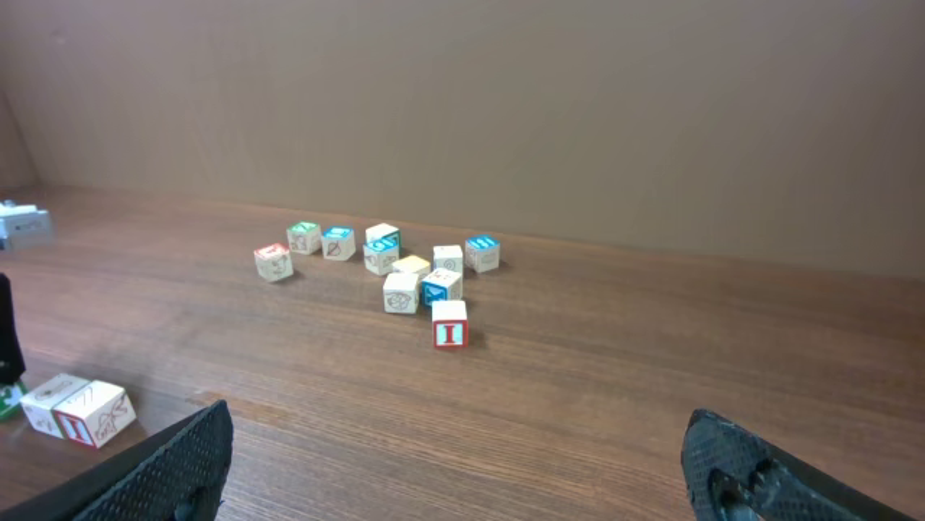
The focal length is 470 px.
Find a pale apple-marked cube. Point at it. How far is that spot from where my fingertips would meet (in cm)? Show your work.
Where the fingertips would meet: pixel (457, 431), depth: about 9.5 cm
Pale apple-marked cube: pixel (270, 258), depth: about 51.3 cm
Forward = object depth - fingertip depth = 51.3 - 9.5 = 41.8 cm
Right of the fingertips: about -20.5 cm
Down from the fingertips: about -3.6 cm
Total distance = sqrt(forward^2 + right^2 + down^2) = sqrt(41.8^2 + (-20.5)^2 + (-3.6)^2) = 46.7 cm
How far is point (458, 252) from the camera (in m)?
0.517
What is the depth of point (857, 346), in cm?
41.1
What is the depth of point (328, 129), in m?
0.655
